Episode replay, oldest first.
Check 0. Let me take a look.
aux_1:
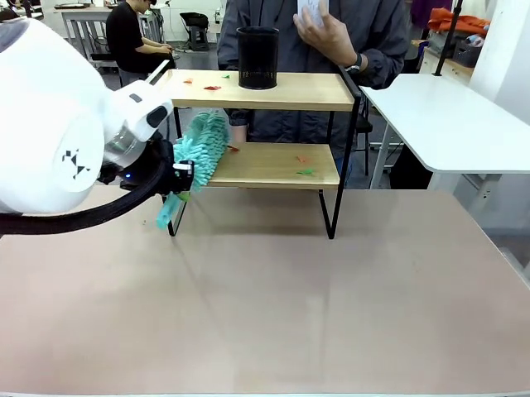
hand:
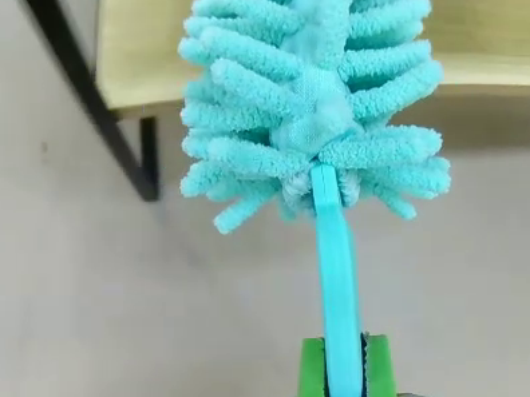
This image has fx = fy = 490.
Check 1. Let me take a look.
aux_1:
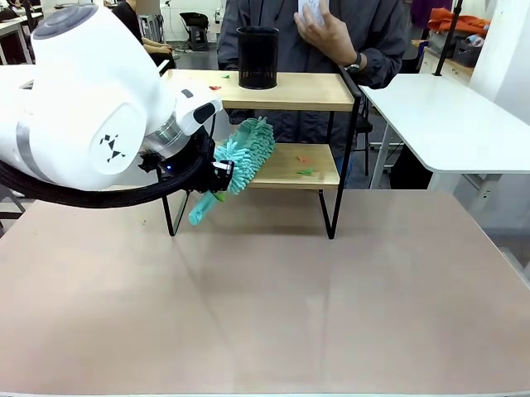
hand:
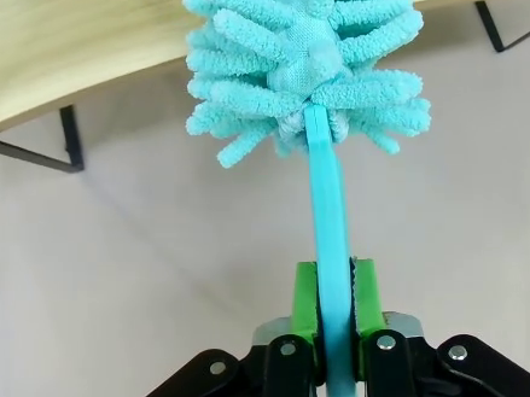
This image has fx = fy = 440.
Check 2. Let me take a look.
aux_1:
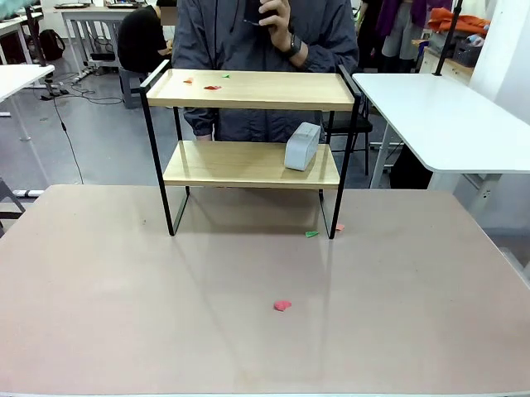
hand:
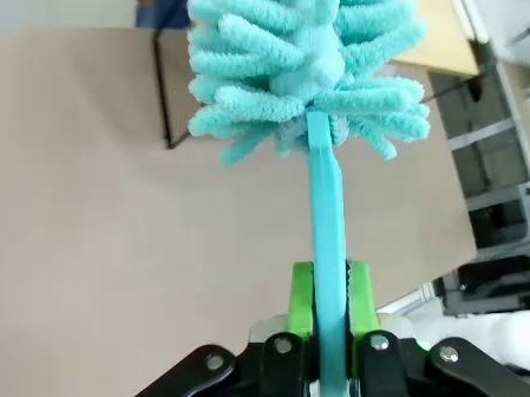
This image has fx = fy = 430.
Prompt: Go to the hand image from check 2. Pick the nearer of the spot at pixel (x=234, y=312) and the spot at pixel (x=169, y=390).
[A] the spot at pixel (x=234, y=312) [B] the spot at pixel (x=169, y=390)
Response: [B]

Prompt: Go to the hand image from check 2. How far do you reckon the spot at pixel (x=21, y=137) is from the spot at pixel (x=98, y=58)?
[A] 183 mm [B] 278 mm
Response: [A]

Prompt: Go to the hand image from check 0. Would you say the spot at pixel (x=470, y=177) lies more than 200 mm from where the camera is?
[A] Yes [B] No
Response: [A]

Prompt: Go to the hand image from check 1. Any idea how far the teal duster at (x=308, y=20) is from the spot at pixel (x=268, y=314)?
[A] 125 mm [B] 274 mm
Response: [B]

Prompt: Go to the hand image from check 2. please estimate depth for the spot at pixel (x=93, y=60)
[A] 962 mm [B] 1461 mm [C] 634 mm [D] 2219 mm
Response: [C]

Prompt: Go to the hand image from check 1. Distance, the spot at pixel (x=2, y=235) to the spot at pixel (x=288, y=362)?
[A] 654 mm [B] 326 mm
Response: [B]

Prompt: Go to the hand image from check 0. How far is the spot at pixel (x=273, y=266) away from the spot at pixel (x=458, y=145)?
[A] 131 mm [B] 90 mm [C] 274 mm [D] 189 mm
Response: [D]

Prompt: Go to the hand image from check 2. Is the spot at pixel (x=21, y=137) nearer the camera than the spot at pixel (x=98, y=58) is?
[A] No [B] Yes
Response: [B]

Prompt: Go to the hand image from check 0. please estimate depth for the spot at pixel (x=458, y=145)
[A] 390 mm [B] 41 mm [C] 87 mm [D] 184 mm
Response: [A]

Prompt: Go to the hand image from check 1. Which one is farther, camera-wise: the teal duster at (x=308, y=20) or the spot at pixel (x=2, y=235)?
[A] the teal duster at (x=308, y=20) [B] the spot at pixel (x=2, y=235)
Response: [B]

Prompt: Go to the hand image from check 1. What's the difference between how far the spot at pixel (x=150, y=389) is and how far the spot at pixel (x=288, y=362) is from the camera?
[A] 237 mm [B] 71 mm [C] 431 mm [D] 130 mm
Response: [A]

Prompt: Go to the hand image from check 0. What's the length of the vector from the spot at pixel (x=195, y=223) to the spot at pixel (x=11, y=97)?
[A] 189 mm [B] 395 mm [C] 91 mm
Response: [A]

